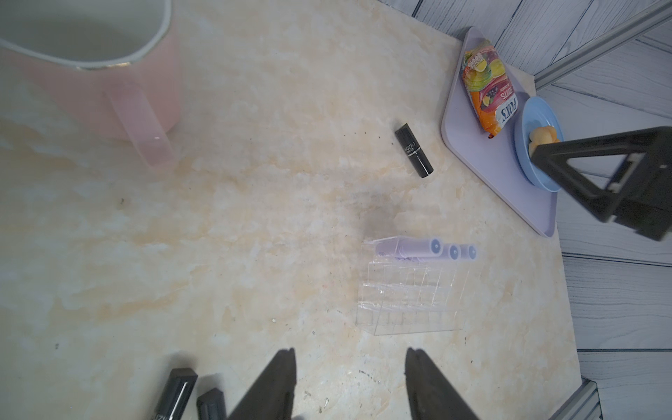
Checking: how far is the spot at pixel (431, 38) from the spot at pixel (214, 20) (m)?
0.342 m

Say whether the spot at pixel (214, 20) is located less than 0.16 m from the camera that shot this.
Nope

Hey, which is nearer the camera, the spot at pixel (462, 378) or the spot at pixel (502, 139)?
The spot at pixel (462, 378)

Compute the depth of the spot at pixel (283, 180) in camera coordinates. (in m)
0.250 m

